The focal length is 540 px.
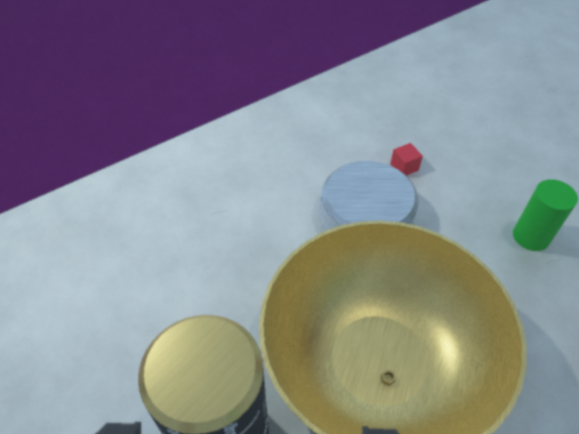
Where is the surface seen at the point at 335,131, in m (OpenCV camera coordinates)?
(0.048, -0.089, 0.572)

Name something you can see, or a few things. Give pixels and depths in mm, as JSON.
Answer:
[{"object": "nut", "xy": [391, 374], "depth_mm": 400}, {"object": "cylinder", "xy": [545, 214], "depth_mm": 442}, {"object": "bowl", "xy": [399, 326], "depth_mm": 427}, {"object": "cube", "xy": [407, 159], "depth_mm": 519}, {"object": "can", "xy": [208, 396], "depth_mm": 273}]

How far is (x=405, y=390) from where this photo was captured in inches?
15.56

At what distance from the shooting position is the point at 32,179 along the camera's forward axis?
1.567m

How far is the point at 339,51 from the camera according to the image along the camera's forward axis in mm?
1955

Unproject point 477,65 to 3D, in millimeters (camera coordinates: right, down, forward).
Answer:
(223, -179, 644)

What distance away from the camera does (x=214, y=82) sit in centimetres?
184.4

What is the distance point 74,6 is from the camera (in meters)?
2.131

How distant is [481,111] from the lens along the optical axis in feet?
1.947

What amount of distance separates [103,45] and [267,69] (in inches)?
24.05

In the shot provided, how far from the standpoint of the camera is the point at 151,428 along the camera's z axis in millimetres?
381

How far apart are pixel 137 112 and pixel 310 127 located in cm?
130.0

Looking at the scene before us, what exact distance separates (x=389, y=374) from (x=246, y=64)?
1656 millimetres

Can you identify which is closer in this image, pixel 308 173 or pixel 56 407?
pixel 56 407

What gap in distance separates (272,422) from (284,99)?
0.353 meters

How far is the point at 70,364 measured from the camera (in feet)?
1.348
